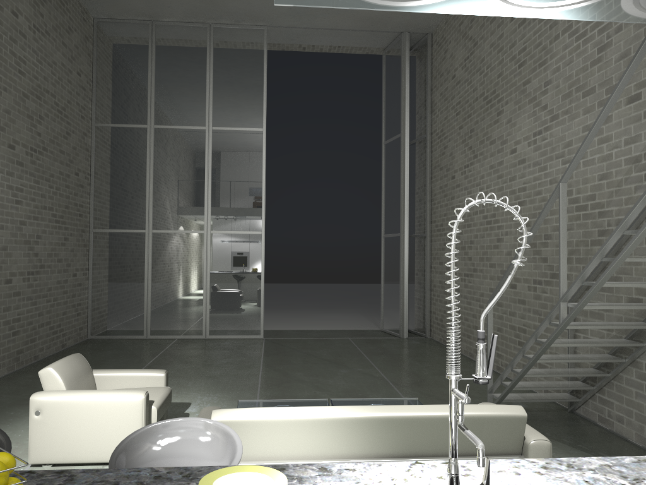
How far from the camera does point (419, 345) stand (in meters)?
9.95

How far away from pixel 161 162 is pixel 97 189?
1.28 metres

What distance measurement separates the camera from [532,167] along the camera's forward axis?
6730 mm

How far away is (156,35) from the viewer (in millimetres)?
10600

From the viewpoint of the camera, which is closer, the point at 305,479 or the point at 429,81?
the point at 305,479

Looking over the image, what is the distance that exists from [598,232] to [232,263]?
270 inches

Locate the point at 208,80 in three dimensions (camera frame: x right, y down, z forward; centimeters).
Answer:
(-218, -308, 1065)

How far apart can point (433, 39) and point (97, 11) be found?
250 inches

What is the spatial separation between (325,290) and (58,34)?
60.0ft

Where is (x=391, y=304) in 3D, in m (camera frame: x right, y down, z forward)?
(1.39, 1.25, 11.36)

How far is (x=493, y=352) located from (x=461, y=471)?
45 centimetres

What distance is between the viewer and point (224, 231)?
10623mm

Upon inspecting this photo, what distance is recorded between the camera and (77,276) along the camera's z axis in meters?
9.79

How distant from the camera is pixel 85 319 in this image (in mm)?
10252

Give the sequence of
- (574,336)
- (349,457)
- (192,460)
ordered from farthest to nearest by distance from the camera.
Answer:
(574,336) → (349,457) → (192,460)

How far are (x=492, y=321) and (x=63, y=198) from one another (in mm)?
7033

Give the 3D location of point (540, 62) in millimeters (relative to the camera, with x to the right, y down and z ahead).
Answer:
(2546, -2110, 6553)

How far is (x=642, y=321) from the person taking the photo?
458 cm

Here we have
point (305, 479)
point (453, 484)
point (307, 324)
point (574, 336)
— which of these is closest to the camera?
point (453, 484)

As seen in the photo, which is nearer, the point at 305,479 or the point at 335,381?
the point at 305,479

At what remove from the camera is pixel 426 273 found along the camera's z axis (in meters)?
10.9

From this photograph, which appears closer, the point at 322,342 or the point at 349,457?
the point at 349,457

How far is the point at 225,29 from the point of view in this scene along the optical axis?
1072 centimetres
